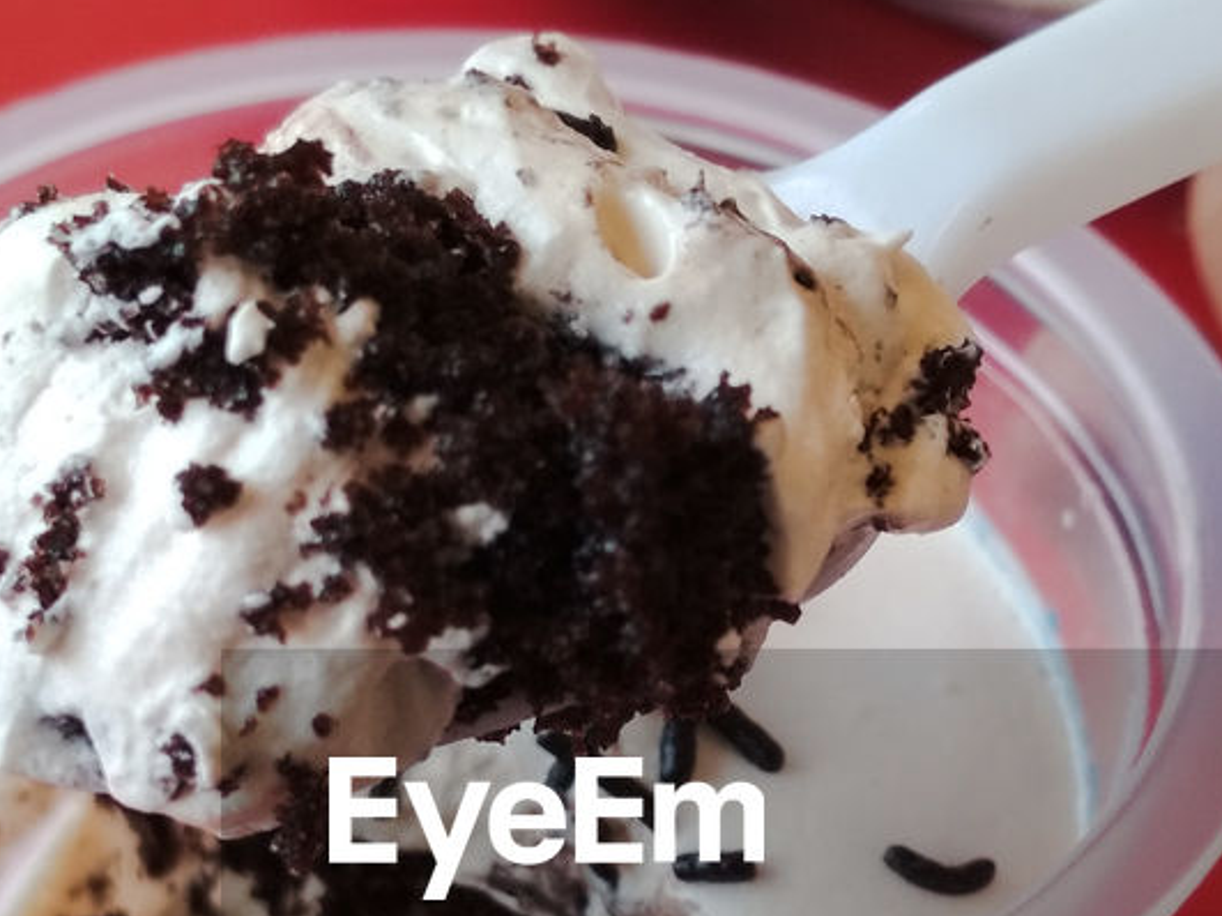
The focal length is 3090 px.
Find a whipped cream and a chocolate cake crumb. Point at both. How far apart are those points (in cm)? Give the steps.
Whipped cream: at (396, 443), depth ~ 14.3 cm
Chocolate cake crumb: at (456, 433), depth ~ 14.3 cm
Difference across the image ~ 0.3 cm
Depth difference = 14.3 - 14.3 = 0.0 cm
Total distance = sqrt(difference across the image**2 + depth difference**2) = sqrt(0.3**2 + 0.0**2) = 0.3 cm
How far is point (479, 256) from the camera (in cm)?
14.6
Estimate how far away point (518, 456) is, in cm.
14.3
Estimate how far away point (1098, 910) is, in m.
0.15
